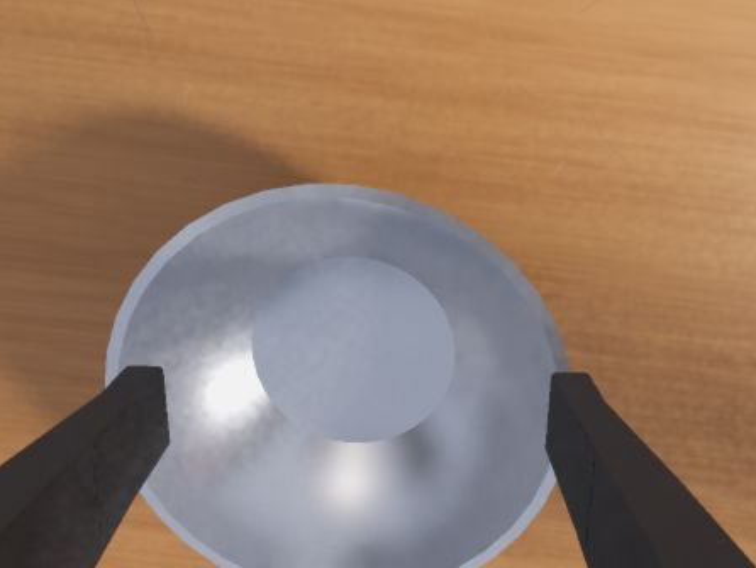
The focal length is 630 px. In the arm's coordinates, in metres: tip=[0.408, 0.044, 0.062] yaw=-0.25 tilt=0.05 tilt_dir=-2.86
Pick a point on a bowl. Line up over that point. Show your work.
Bowl: at (343, 384)
Spot straight below the gripper: (374, 332)
Offset right in the picture: about -0.009 m
Offset up in the picture: about -0.017 m
Picture right, in the arm's axes = (cos(yaw), sin(yaw)) = (cos(-0.25), sin(-0.25)) = (0.969, -0.247)
Picture up, in the arm's axes = (-sin(yaw), cos(yaw)) = (0.247, 0.969)
Move = offset right * picture right + offset up * picture up = -0.009 * (0.969, -0.247) + (-0.017) * (0.247, 0.969) = (-0.013, -0.014) m
Goal = tip + move = (0.408, 0.044) + (-0.013, -0.014) = (0.395, 0.030) m
Length of the move = sqrt((-0.013)^2 + (-0.014)^2) = 0.019 m
Already lined up (within 0.02 m)? 0.019 < 0.02, so yes
